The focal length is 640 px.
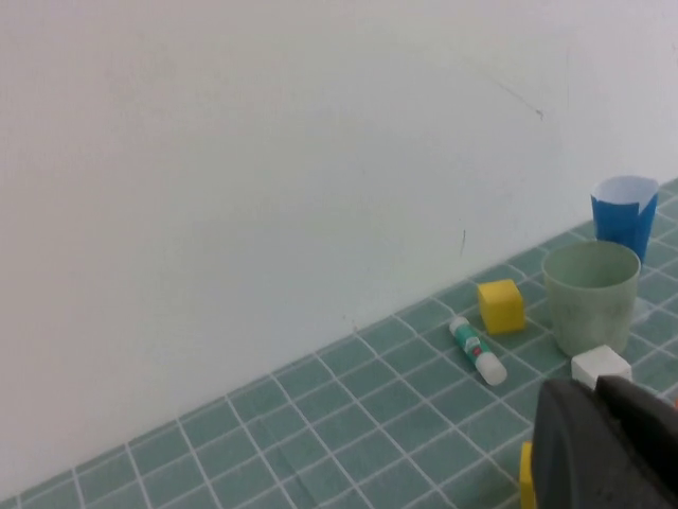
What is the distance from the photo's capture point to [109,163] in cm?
51.2

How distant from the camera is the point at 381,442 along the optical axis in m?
0.553

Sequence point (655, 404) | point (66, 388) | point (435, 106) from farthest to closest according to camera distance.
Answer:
point (435, 106) > point (66, 388) > point (655, 404)

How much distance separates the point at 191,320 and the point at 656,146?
1.999 feet

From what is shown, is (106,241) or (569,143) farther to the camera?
(569,143)

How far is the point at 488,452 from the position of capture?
0.519 metres

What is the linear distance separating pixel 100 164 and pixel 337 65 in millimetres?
218

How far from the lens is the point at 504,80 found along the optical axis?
2.179 ft

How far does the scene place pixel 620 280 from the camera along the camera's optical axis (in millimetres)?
574

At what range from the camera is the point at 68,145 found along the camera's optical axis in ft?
1.617

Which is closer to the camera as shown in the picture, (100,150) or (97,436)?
(100,150)

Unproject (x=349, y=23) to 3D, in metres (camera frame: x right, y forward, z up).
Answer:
(0.007, 0.560, 0.205)

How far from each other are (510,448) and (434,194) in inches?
10.87

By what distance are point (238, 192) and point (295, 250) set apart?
8.6 cm

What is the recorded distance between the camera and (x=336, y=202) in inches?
24.65

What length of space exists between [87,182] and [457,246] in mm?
397

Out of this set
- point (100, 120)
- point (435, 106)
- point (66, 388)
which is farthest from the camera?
point (435, 106)

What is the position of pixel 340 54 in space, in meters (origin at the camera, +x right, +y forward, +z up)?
(-0.001, 0.568, 0.181)

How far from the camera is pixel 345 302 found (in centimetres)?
68.1

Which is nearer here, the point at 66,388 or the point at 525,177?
the point at 66,388

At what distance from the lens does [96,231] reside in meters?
0.529

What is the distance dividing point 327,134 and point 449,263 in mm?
227

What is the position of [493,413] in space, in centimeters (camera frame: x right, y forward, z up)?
(13.0, 55.5, -13.1)
